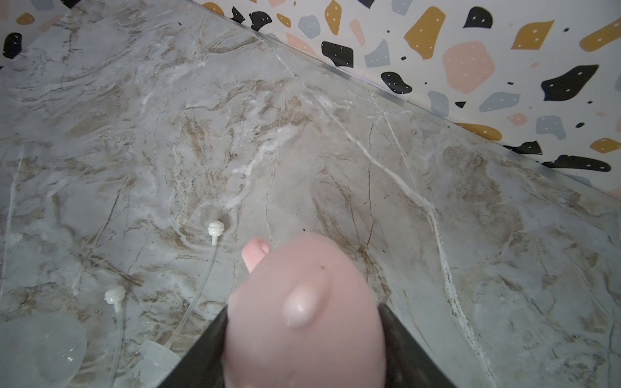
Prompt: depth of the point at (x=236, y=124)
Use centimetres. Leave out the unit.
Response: 31.7

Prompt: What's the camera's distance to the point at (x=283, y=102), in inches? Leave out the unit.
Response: 12.8

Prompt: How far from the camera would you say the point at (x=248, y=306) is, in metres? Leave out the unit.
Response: 0.076

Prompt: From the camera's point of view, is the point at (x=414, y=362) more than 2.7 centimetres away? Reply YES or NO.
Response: YES.

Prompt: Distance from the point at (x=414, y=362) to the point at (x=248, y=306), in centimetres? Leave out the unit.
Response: 5.4

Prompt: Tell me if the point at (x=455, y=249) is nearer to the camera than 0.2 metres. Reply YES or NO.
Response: NO.

